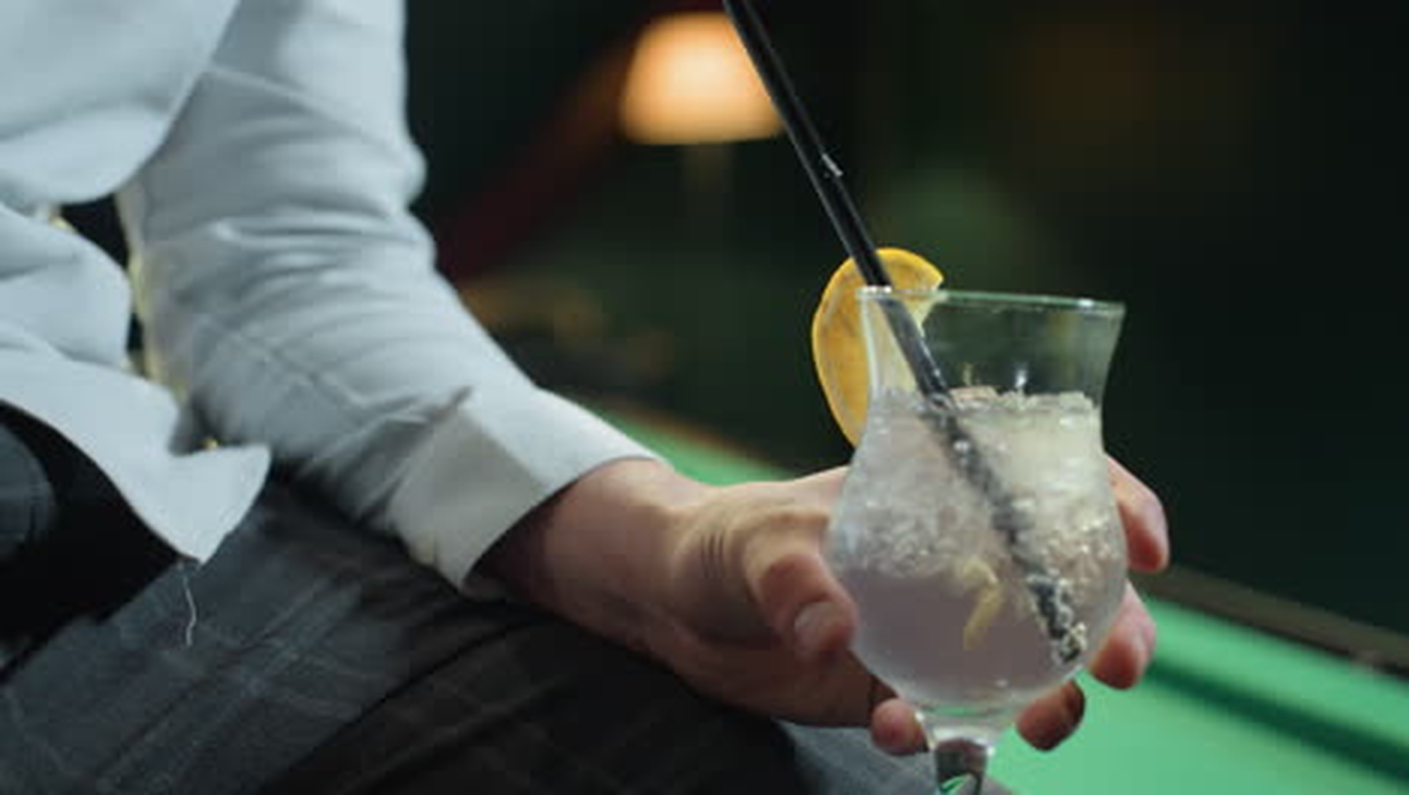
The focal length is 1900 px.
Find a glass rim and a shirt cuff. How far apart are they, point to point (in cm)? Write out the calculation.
Glass rim: at (995, 299), depth ≈ 52.5 cm
Shirt cuff: at (495, 471), depth ≈ 66.7 cm
Difference across the image ≈ 16.2 cm
Depth difference = 66.7 - 52.5 = 14.2 cm
Distance = √(difference across the image² + depth difference²) = √(16.2² + 14.2²) = 21.5 cm
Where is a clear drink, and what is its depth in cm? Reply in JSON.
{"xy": [961, 552], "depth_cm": 51.2}
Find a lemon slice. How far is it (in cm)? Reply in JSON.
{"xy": [847, 335], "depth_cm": 59.6}
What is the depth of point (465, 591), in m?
0.648
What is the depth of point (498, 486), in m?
0.663
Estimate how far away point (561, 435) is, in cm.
66.9
